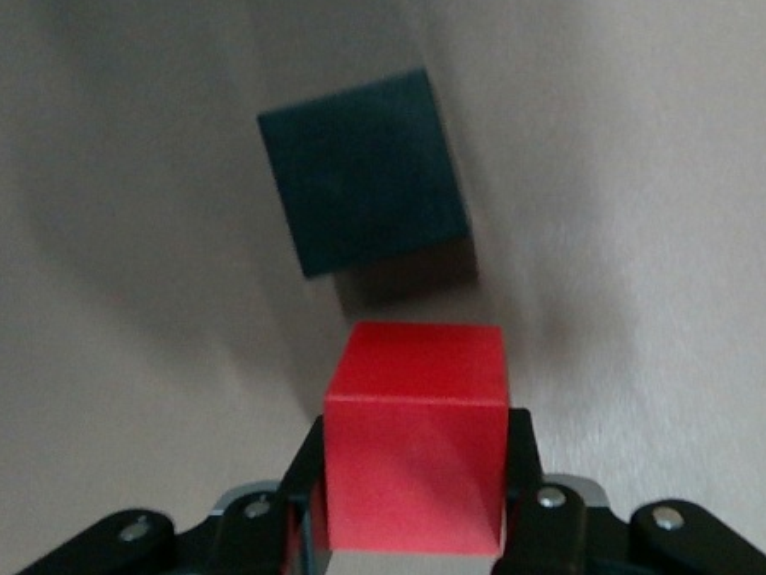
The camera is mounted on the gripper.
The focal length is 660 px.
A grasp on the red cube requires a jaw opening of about 34 mm.
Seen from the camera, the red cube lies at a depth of 119 mm.
